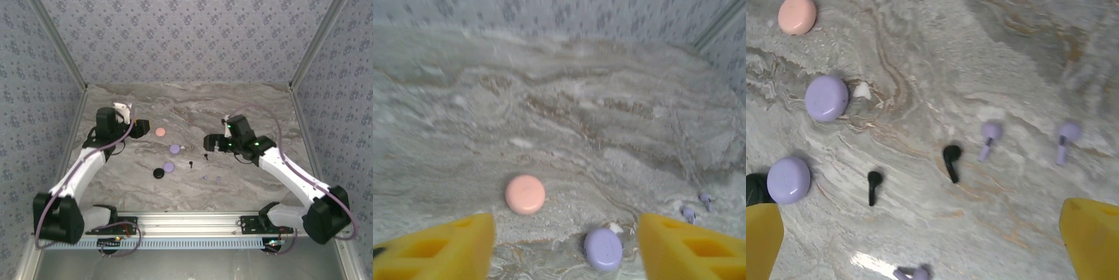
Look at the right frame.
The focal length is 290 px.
Q1. Figure out the distance from the fingertips to the tiny black stemmed earbuds at pixel (952, 162). Report lengths in millimeters. Roughly is fine. Number only.
A1. 153

Q2. Looking down the gripper's axis, how far ahead of the tips is the black disc at pixel (751, 191) in millimeters? Roughly is fine. Number only.
A2. 168

Q3. How far across, left or right, is the black disc at pixel (751, 191) from the jaws in millimeters? Roughly is fine. Number only. Use signs: + is right.
A3. -180

